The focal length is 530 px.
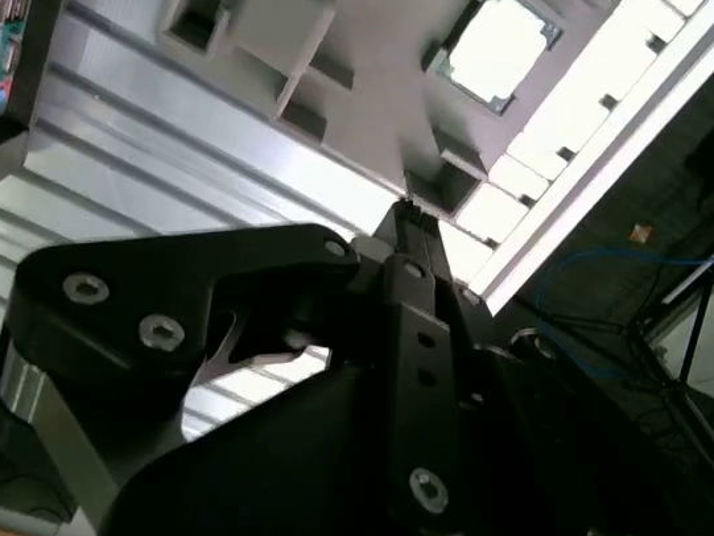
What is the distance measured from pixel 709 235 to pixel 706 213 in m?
0.074

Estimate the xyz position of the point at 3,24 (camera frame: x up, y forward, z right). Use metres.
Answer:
(0.126, 0.269, -0.182)

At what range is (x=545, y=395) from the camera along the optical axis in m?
0.096

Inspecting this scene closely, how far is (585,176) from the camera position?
34.8 centimetres

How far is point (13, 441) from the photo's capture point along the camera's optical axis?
0.272 ft

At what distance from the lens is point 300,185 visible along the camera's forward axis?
0.358 meters

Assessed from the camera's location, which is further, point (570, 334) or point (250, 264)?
point (570, 334)

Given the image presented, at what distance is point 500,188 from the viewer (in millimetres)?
358

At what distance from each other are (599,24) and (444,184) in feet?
0.416

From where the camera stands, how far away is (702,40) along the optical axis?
30.2 cm

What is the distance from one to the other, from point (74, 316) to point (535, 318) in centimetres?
147.0

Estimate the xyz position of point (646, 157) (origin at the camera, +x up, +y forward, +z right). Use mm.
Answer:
(254, 1187, 665)

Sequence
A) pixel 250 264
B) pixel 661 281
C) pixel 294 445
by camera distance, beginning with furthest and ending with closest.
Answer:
pixel 661 281
pixel 250 264
pixel 294 445

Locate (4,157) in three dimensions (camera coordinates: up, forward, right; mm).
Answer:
(65, 309, -209)

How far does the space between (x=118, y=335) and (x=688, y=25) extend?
353mm

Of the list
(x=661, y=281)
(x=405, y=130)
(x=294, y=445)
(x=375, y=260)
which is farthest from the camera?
(x=661, y=281)

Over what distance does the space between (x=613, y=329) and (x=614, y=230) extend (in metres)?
0.318

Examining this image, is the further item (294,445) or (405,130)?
(405,130)

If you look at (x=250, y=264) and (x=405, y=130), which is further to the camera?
(x=405, y=130)

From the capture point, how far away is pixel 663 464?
0.311ft

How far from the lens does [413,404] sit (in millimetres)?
78

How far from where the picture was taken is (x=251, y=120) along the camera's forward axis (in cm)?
33.1

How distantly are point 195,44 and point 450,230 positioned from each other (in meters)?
0.202
